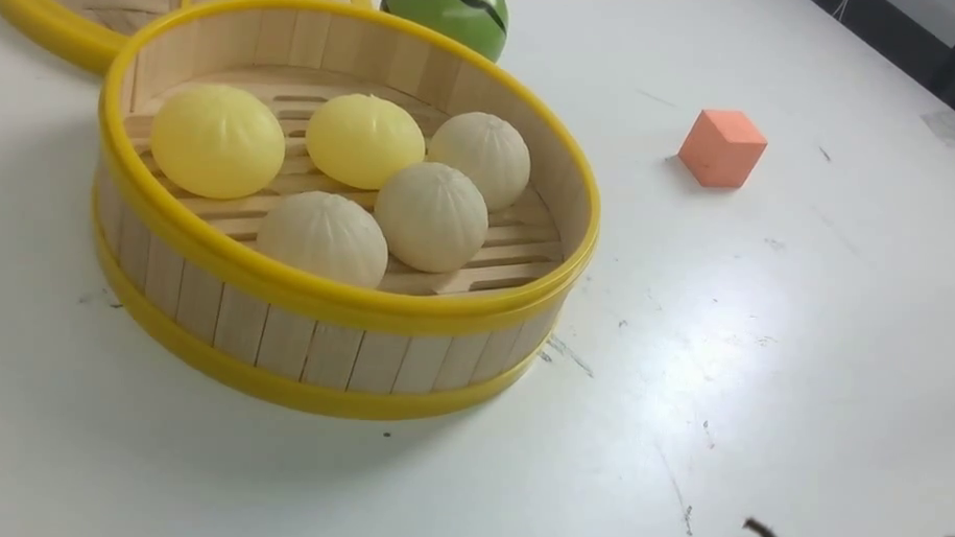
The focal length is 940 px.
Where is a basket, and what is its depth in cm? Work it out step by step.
Position in the image: (403, 352)
Edges: (102, 156), (584, 266)
Span in pixels = sqrt((584 - 102)**2 + (266 - 156)**2) = 494 px
Real span ~ 19.7 cm
Depth = focal length * real span / span in pixels = 940 * 19.7 / 494 = 37.5 cm
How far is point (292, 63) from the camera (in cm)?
49.3
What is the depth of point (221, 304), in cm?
35.7
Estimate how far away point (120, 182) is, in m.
0.358
